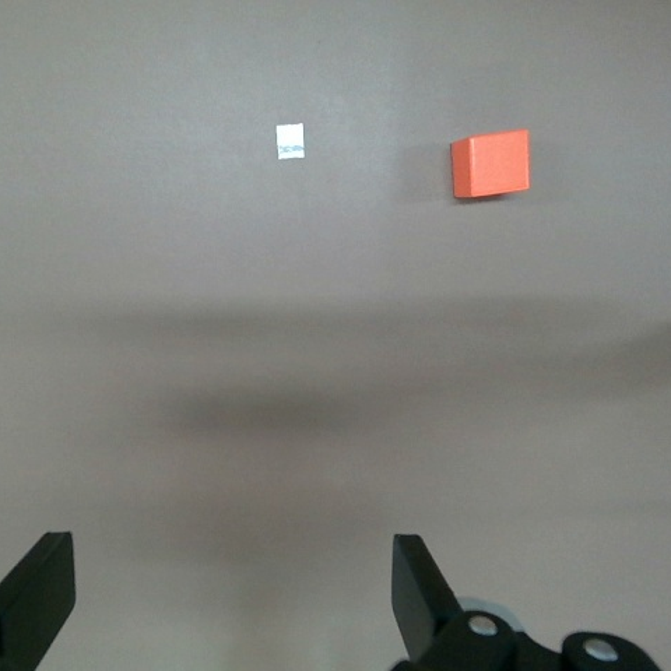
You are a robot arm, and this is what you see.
Operator: Straight-line distance, gripper fingertips to the orange block at (x=491, y=165), in centimetres? Leave out the unit.
Robot: 40
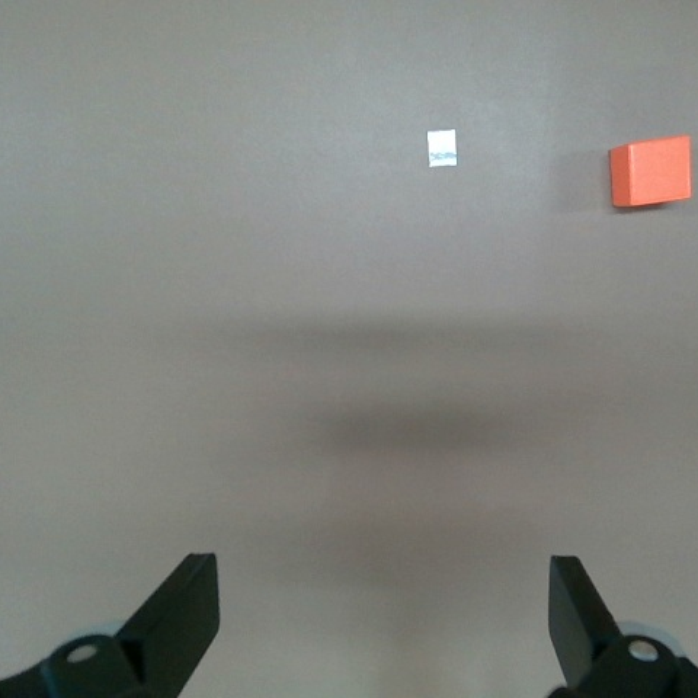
Operator: Straight-line distance, gripper fingertips to the small white tag at (x=442, y=149), in centimetres? Leave out the unit.
Robot: 40
